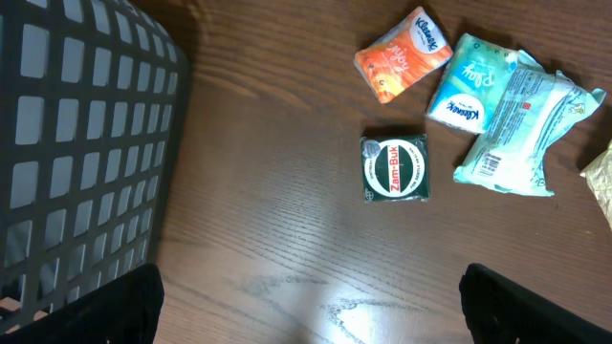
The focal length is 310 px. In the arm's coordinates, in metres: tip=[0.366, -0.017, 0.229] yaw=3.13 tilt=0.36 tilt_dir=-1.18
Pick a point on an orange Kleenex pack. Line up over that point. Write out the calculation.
Orange Kleenex pack: pixel (411, 52)
Going straight down, the gripper lands at: (341, 177)
Offset right in the image ≈ 0.060 m
Offset up in the image ≈ 0.117 m
Image right, in the arm's axes = (cos(yaw), sin(yaw)) = (cos(3.13), sin(3.13)) = (-1.000, 0.012)
Image up, in the arm's axes = (-sin(yaw), cos(yaw)) = (-0.012, -1.000)
Move = offset right * image right + offset up * image up = 0.060 * (-1.000, 0.012) + 0.117 * (-0.012, -1.000) = (-0.061, -0.116) m
Target = tip + move = (0.366, -0.017) + (-0.061, -0.116) = (0.305, -0.133) m
Length of the move = sqrt((-0.061)^2 + (-0.116)^2) = 0.131 m
Lined up to begin with (within 0.02 m)? 0.131 >= 0.02, so no
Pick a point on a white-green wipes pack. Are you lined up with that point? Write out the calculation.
White-green wipes pack: pixel (545, 103)
Going straight down, the gripper lands at: (341, 177)
Offset right in the image ≈ 0.168 m
Offset up in the image ≈ 0.073 m
Image right, in the arm's axes = (cos(yaw), sin(yaw)) = (cos(3.13), sin(3.13)) = (-1.000, 0.012)
Image up, in the arm's axes = (-sin(yaw), cos(yaw)) = (-0.012, -1.000)
Move = offset right * image right + offset up * image up = 0.168 * (-1.000, 0.012) + 0.073 * (-0.012, -1.000) = (-0.169, -0.071) m
Target = tip + move = (0.366, -0.017) + (-0.169, -0.071) = (0.197, -0.088) m
Length of the move = sqrt((-0.169)^2 + (-0.071)^2) = 0.183 m
Lined up (within 0.02 m)? 0.183 >= 0.02, so no
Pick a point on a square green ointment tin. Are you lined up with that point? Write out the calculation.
Square green ointment tin: pixel (394, 156)
Going straight down, the gripper lands at: (341, 177)
Offset right in the image ≈ 0.051 m
Offset up in the image ≈ 0.025 m
Image right, in the arm's axes = (cos(yaw), sin(yaw)) = (cos(3.13), sin(3.13)) = (-1.000, 0.012)
Image up, in the arm's axes = (-sin(yaw), cos(yaw)) = (-0.012, -1.000)
Move = offset right * image right + offset up * image up = 0.051 * (-1.000, 0.012) + 0.025 * (-0.012, -1.000) = (-0.051, -0.024) m
Target = tip + move = (0.366, -0.017) + (-0.051, -0.024) = (0.315, -0.041) m
Length of the move = sqrt((-0.051)^2 + (-0.024)^2) = 0.056 m
Lined up (within 0.02 m)? 0.056 >= 0.02, so no
